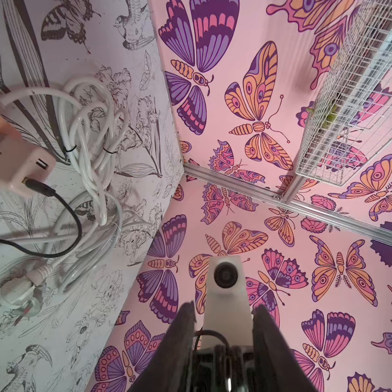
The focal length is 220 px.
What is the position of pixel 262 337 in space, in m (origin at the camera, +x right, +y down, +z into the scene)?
(0.022, 0.044, 0.072)

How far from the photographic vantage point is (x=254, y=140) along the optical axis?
0.614m

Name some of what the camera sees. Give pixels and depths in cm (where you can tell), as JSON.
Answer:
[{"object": "thin black charging cable", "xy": [41, 188]}, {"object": "pink adapter", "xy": [14, 170], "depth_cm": 20.0}, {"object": "coiled white cord", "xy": [92, 142]}]

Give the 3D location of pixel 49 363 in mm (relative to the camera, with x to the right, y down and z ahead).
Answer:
(-264, 287, 450)

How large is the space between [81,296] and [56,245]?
0.163 metres

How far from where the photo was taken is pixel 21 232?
1.018 feet

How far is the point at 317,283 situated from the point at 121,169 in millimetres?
675

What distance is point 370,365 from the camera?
23.19 inches

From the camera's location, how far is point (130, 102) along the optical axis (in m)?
0.427

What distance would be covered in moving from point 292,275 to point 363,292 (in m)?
0.236

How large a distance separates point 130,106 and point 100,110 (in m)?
0.082

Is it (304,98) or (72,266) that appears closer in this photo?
(72,266)

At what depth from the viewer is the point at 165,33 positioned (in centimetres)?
45.8

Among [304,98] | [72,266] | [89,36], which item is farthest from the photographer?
[304,98]

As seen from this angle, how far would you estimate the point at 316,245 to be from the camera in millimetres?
732

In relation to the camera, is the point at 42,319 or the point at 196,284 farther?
the point at 196,284

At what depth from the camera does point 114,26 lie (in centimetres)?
33.8

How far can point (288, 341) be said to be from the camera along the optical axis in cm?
6.8
